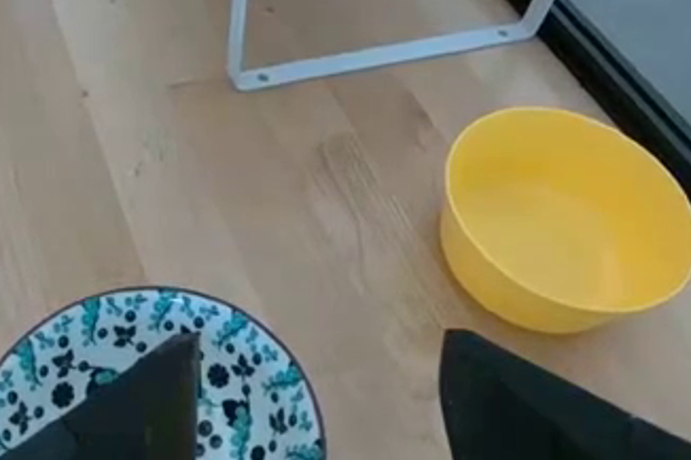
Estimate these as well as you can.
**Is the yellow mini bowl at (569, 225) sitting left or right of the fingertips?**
right

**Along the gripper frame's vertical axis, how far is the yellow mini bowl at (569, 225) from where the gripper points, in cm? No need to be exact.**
6 cm down

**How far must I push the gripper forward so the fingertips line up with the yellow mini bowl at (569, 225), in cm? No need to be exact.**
approx. 25 cm

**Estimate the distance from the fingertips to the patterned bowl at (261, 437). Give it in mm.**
approx. 166 mm

